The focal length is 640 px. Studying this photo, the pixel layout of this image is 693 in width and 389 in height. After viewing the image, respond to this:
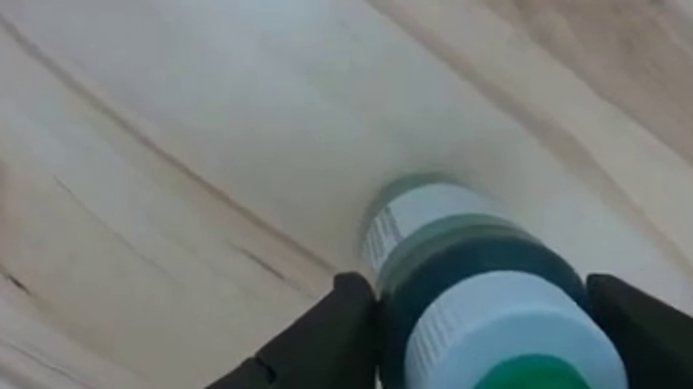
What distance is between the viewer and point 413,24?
162 mm

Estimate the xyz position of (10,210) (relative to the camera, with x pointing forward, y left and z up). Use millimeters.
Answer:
(168, 82, -4)

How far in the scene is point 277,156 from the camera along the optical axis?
16.7cm

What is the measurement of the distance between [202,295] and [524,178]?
3.55 inches

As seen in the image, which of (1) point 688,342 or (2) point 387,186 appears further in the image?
(2) point 387,186

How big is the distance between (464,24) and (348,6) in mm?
30

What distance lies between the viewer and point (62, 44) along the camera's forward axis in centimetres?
16.2

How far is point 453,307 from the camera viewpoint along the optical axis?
8.4 cm

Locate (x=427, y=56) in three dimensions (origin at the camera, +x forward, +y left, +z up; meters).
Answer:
(0.164, -0.021, 0.036)

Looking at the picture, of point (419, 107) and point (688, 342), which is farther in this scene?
point (419, 107)

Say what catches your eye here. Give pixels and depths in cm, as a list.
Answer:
- white cap (508,346): 7.9 cm
- green bottle (466,293): 8.5 cm

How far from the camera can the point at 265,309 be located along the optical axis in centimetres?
17.3

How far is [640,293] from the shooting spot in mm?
92

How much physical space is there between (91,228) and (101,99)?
0.032m

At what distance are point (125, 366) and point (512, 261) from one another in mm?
121

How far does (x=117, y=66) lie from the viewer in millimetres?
163

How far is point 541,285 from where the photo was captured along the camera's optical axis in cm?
8.6

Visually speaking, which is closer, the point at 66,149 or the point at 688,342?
the point at 688,342
